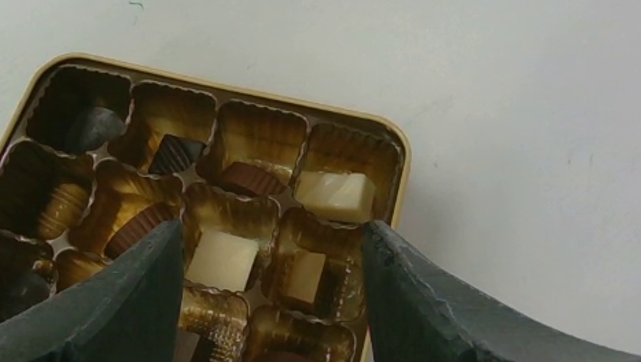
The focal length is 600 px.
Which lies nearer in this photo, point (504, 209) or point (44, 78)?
point (44, 78)

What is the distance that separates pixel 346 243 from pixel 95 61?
0.479 feet

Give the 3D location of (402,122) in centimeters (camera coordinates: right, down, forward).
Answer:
(4.4, -3.2, 32.5)

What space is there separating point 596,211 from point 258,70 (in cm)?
19.2

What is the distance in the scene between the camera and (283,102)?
0.261 meters

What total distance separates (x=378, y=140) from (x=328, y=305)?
0.075 meters

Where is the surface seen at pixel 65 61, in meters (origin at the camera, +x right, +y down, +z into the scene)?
(-0.123, -0.058, 0.274)

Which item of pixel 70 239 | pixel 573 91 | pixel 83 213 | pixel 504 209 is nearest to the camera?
pixel 70 239

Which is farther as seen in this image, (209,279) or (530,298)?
(530,298)

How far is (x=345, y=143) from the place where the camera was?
269mm

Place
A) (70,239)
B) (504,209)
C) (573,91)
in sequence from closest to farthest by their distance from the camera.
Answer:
(70,239) → (504,209) → (573,91)

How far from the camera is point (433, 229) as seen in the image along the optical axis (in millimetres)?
302

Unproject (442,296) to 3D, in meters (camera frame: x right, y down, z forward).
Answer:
(0.019, 0.018, 0.096)

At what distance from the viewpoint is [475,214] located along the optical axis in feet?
1.002

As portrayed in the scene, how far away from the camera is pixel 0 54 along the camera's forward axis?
1.124ft

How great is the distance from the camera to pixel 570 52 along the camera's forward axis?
341 millimetres

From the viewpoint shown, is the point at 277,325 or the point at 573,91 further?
the point at 573,91

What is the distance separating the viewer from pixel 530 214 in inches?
12.03

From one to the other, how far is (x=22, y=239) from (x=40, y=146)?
0.044 meters

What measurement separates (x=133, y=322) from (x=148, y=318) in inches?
0.48

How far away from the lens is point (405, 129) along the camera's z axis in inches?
12.74

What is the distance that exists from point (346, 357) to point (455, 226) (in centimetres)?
9.5

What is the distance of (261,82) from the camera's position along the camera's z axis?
335mm
